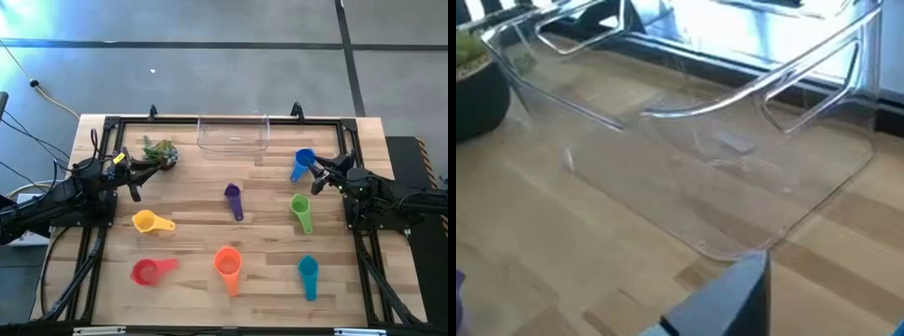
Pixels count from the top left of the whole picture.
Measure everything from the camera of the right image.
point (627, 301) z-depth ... 31.9 centimeters
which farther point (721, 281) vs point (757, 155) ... Point (757, 155)
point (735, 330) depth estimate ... 7.2 centimeters
